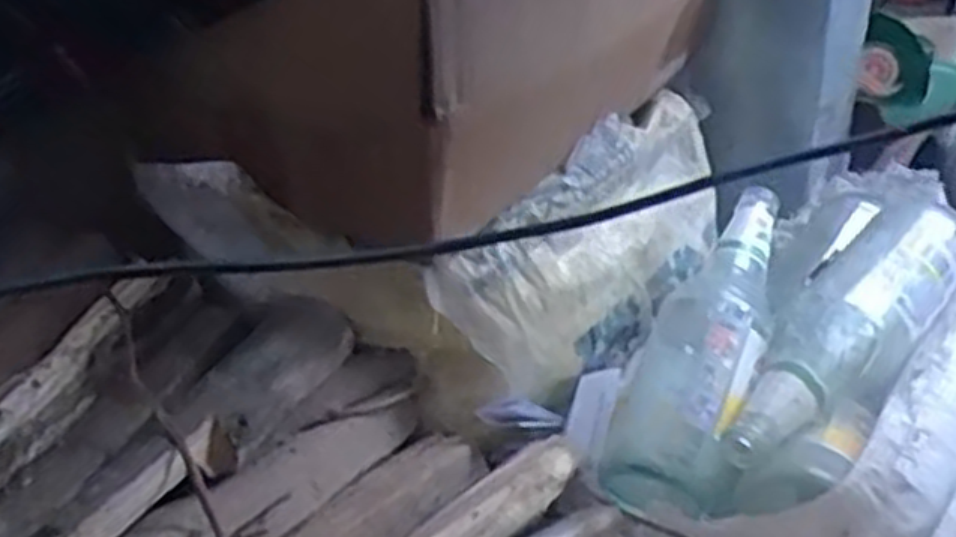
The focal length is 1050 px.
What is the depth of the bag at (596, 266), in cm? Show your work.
Edge pixels: (452, 324), (698, 118)
True span ≈ 22.4 cm
Span in pixels = √((698 - 452)² + (324 - 118)²) = 321 px
Distance from the camera = focal length · true span / span in pixels = 1050 · 22.4 / 321 = 73.3 cm
